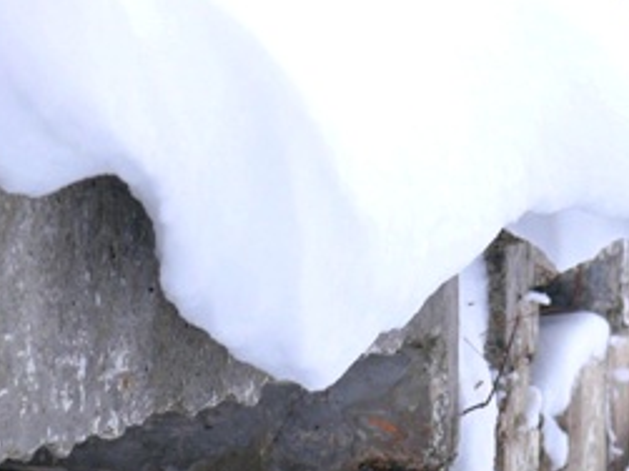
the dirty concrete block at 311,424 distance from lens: 340 cm
